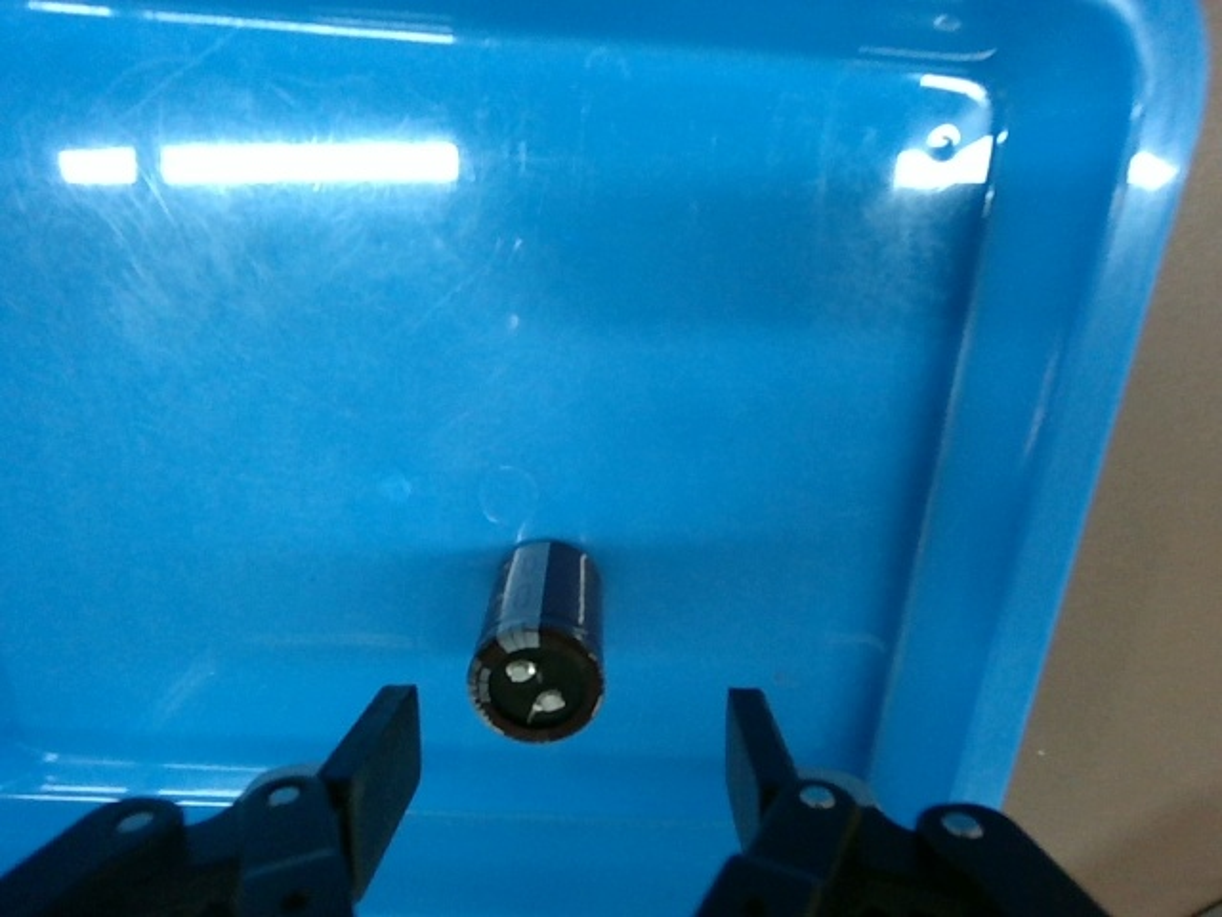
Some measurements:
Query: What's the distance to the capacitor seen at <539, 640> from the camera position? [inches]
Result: 6.3 in.
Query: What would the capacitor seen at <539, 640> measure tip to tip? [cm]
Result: 5.2 cm.
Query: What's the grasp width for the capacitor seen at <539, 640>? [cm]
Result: 2.8 cm.
